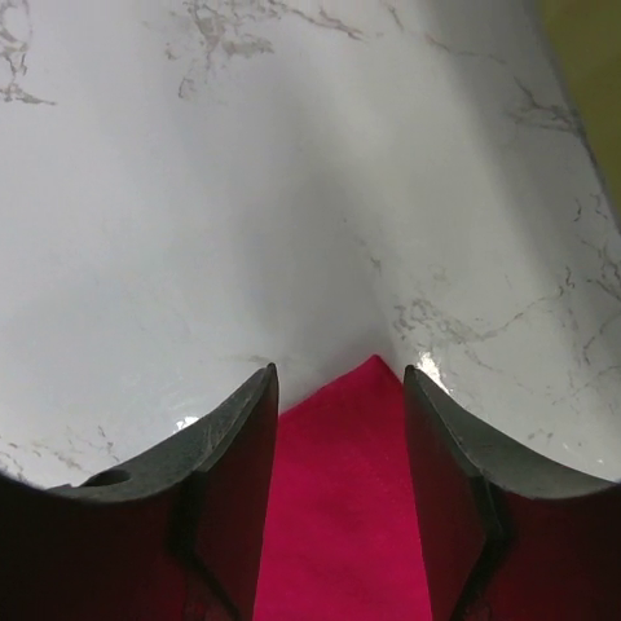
* **the brighter red cloth t-shirt located at 340,553 distance from viewpoint (mm):** 170
